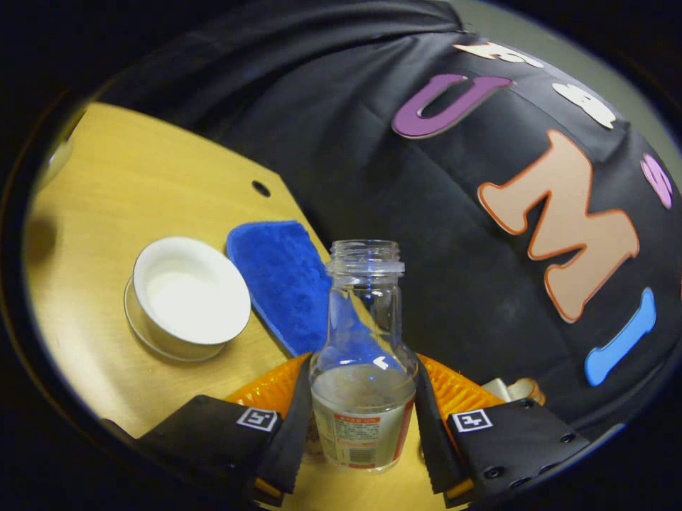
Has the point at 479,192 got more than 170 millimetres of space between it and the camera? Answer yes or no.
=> Yes
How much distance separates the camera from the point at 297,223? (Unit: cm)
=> Its depth is about 45 centimetres.
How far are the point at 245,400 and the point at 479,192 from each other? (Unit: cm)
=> They're about 49 centimetres apart.
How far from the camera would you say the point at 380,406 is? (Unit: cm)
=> Somewhere near 9 centimetres.
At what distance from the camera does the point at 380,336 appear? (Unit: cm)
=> 11 centimetres or so.
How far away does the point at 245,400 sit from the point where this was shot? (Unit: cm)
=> I'd say 8 centimetres.
